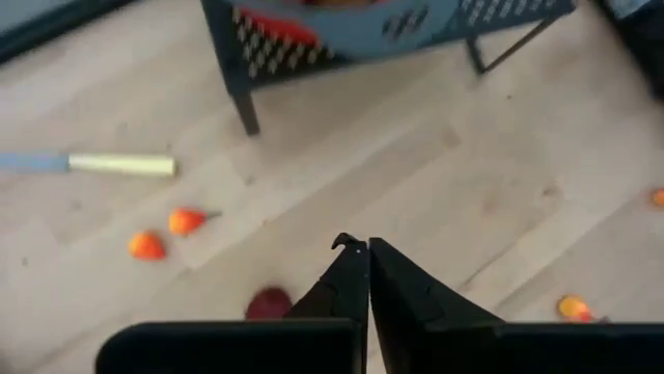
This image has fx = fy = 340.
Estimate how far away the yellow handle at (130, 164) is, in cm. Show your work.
True size ≈ 11.3 cm
Opposite edges: (68, 162), (175, 166)
Size in pixels = √((175 - 68)² + (166 - 162)²) = 107 px
Distance from the camera = focal length × true size / size in pixels = 340 × 11.3 / 107 = 35.9 cm
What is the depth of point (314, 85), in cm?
40.2
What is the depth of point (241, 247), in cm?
37.1
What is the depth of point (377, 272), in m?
0.087
